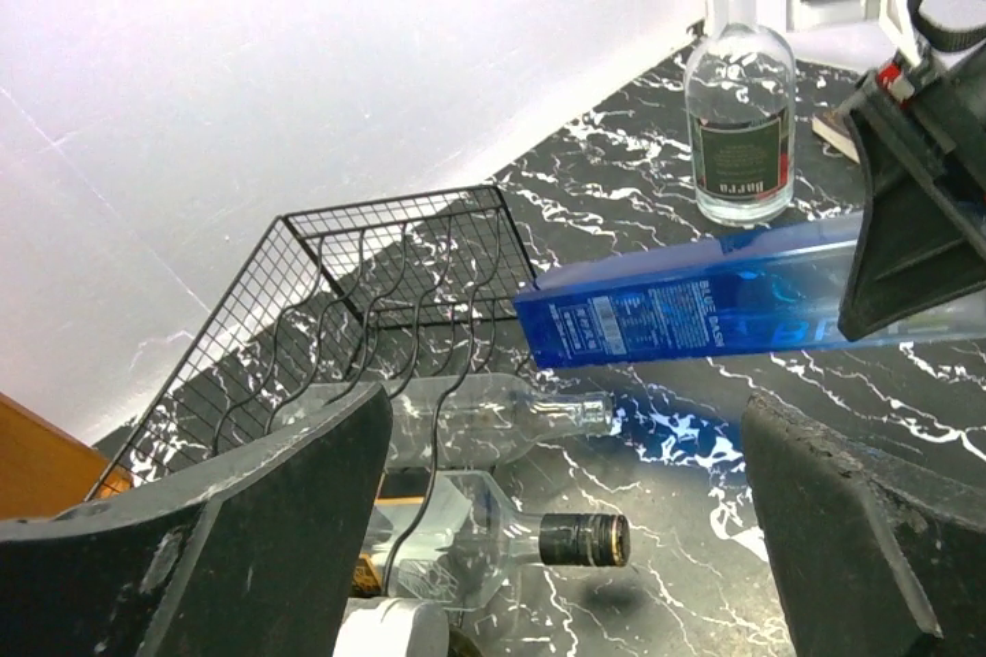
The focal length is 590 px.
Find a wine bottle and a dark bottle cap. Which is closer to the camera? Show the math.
Wine bottle: at (497, 416), depth ~ 41.4 cm
Dark bottle cap: at (582, 537), depth ~ 32.9 cm
Compare the depths: 32.9 < 41.4
Closer: dark bottle cap
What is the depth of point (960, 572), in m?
0.066
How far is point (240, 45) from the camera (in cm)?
54.5
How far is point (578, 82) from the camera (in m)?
0.792
